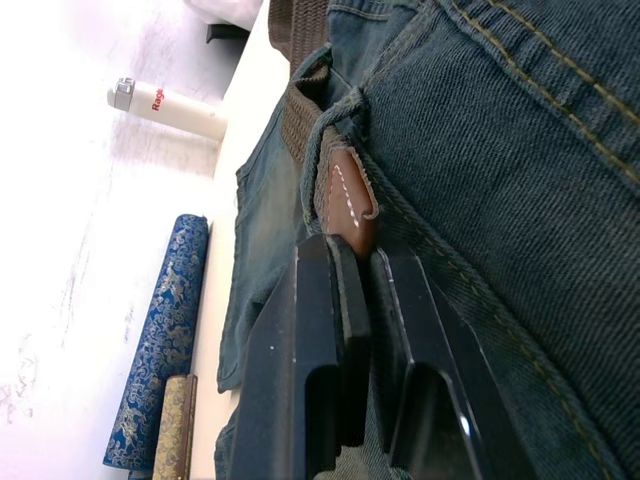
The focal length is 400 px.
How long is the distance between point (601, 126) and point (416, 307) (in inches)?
1.84

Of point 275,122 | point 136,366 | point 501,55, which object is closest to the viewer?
point 501,55

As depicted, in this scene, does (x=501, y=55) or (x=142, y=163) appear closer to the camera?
(x=501, y=55)

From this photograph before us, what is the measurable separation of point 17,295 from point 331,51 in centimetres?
59.1

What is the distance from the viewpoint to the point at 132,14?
2.738 ft

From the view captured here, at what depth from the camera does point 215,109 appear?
29.08 inches

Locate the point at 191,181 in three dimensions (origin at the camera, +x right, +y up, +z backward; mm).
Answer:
(-239, 109, -741)

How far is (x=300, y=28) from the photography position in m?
0.277

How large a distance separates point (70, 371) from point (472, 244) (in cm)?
61.9

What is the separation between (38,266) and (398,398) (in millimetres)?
678

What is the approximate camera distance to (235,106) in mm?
692

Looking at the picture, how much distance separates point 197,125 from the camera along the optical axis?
2.405 ft

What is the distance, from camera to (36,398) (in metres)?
0.516

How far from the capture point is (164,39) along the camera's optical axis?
841mm

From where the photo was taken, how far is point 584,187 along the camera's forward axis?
7.1 cm

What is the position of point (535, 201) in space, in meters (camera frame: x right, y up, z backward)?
(0.043, 0.007, -0.077)

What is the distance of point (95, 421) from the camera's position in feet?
1.734

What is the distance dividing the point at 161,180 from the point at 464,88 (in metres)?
0.709

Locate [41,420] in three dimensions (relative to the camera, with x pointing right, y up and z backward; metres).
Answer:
(-0.361, -0.236, -0.508)

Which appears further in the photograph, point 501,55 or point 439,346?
point 501,55

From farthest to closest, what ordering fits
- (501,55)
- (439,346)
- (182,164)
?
(182,164) > (501,55) > (439,346)

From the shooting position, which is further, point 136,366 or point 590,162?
point 136,366

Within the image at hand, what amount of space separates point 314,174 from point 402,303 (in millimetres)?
54
